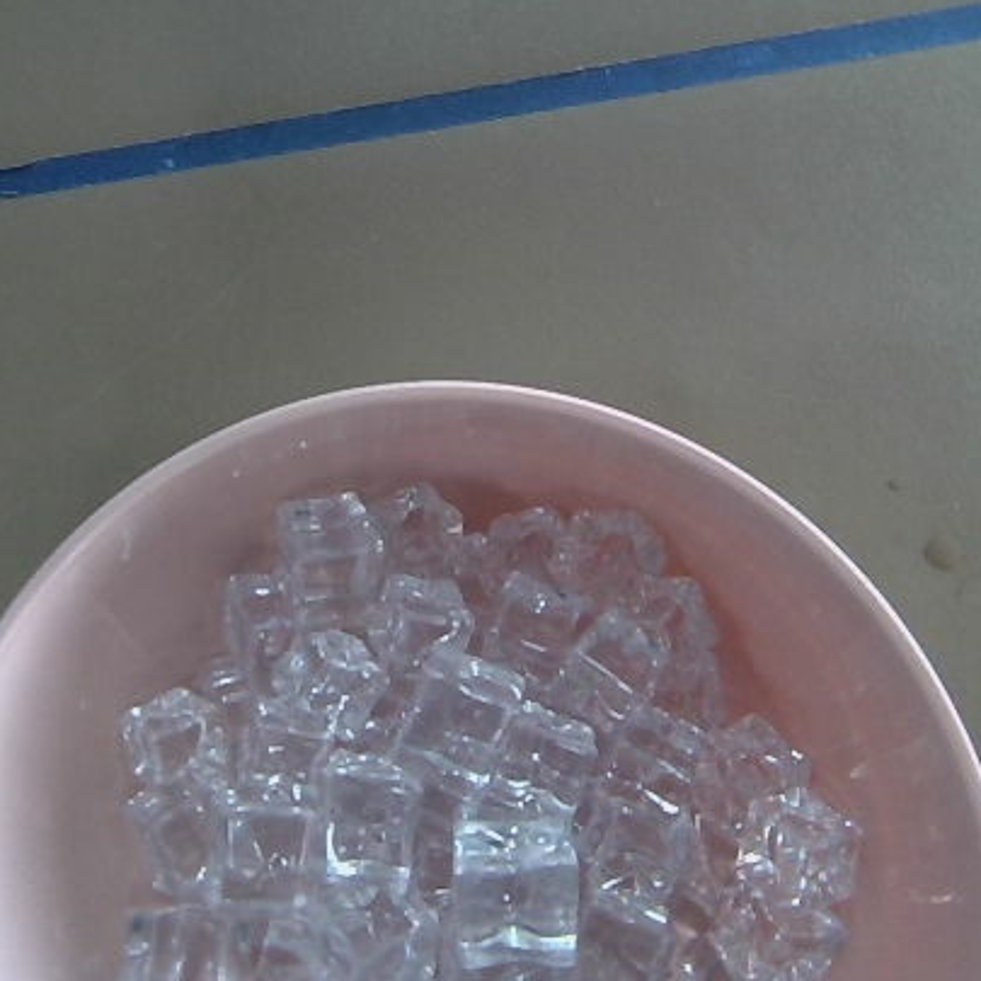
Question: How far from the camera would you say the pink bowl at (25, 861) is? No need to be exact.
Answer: I'd say 0.24m.

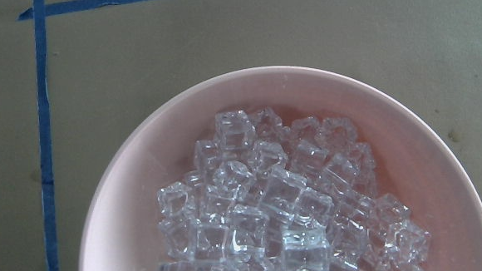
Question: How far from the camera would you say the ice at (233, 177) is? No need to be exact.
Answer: I'd say 0.25m.

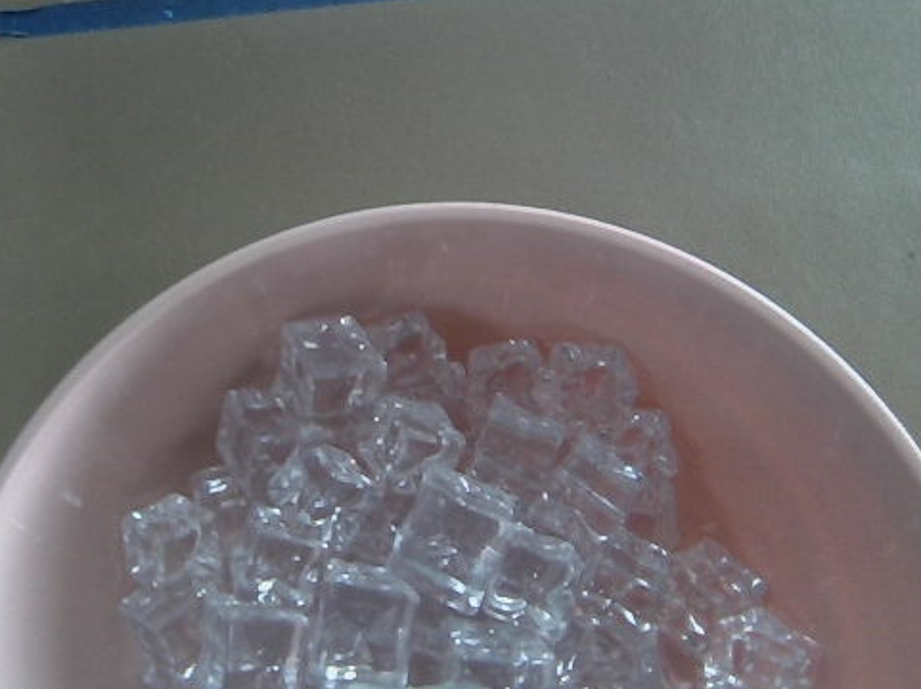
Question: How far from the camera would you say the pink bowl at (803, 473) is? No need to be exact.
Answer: I'd say 0.19m.

